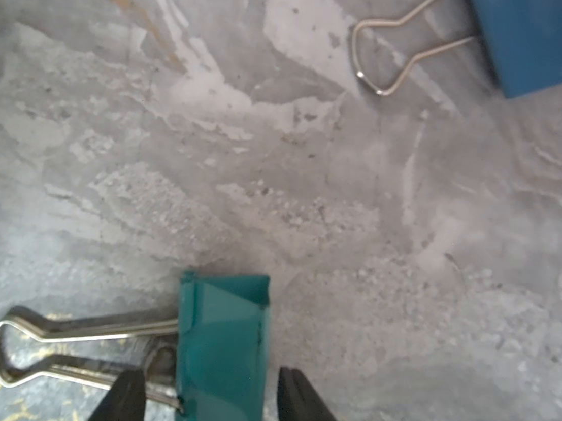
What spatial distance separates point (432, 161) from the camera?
0.108m

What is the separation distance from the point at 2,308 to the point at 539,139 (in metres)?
0.162

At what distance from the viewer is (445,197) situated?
0.111 metres

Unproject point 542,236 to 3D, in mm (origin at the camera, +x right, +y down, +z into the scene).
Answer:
(76, 7, 121)

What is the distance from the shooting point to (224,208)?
96 mm

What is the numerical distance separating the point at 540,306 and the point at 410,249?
4.6cm

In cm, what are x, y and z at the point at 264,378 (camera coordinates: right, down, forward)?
(-0.5, 3.9, 8.8)

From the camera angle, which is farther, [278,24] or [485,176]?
[485,176]

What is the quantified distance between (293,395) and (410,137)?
73 mm

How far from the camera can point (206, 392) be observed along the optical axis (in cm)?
9.4

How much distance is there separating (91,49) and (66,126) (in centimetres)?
2.0

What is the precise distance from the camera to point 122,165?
3.43 inches

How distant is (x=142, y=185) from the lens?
3.52 inches

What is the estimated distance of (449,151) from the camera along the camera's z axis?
0.109 metres

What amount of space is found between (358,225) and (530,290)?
0.192ft

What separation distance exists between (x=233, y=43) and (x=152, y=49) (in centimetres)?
2.2

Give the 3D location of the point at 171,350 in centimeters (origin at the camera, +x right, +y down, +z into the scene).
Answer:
(-3.3, 3.9, 9.9)

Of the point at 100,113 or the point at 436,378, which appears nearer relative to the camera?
the point at 100,113

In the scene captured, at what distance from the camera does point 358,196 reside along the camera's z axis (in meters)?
0.105

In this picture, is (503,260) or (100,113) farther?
(503,260)

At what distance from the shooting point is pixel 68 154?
0.083 m
